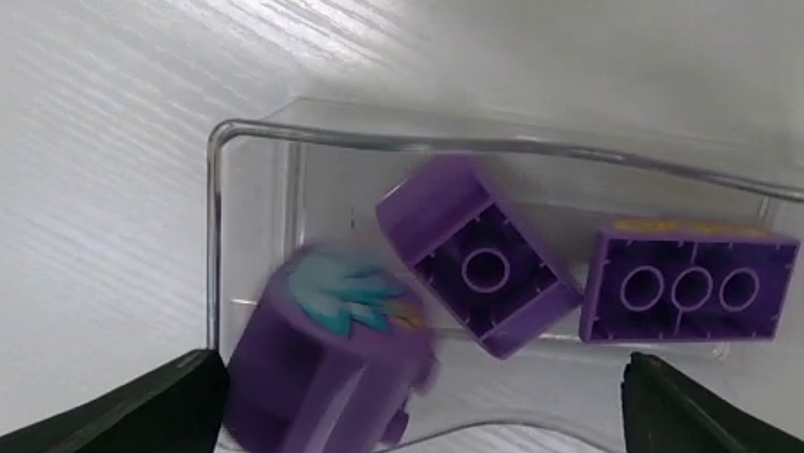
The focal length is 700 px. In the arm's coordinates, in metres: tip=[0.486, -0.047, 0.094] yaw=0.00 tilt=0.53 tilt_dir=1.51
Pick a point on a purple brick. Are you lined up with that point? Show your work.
Purple brick: at (446, 222)
Spot straight below the gripper: (408, 370)
Offset right in the image ~ 0.011 m
Offset up in the image ~ 0.020 m
Image right, in the arm's axes = (cos(yaw), sin(yaw)) = (cos(0.00), sin(0.00)) = (1.000, 0.000)
Image up, in the arm's axes = (-sin(yaw), cos(yaw)) = (0.000, 1.000)
Move = offset right * image right + offset up * image up = 0.011 * (1.000, 0.000) + 0.020 * (0.000, 1.000) = (0.011, 0.020) m
New position = tip + move = (0.486, -0.047) + (0.011, 0.020) = (0.497, -0.027) m
Length of the move = sqrt(0.011**2 + 0.020**2) = 0.023 m
Lined up (within 0.02 m)? 0.023 >= 0.02, so no
